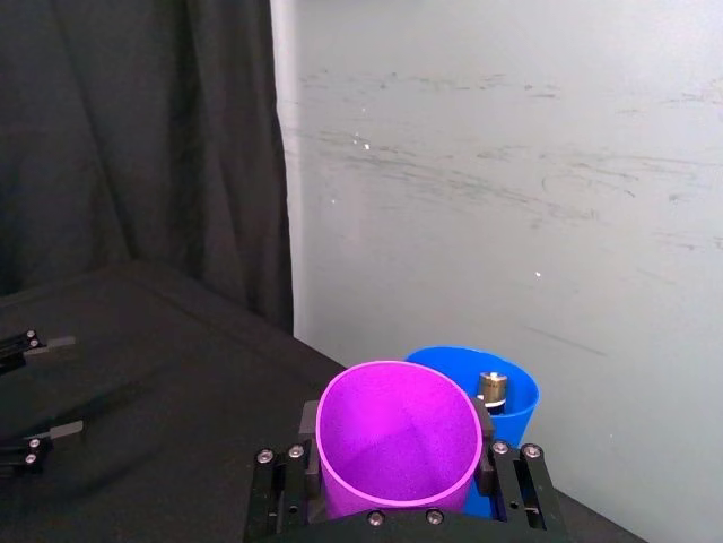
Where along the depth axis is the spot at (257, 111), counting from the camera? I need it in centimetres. 80.3 centimetres
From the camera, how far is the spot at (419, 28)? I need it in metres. 0.626 metres
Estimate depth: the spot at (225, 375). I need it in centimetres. 50.1 centimetres
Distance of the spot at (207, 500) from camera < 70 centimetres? Yep
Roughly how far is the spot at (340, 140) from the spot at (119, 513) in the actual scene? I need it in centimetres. 63.9 centimetres
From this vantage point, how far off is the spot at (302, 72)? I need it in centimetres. 80.5 centimetres
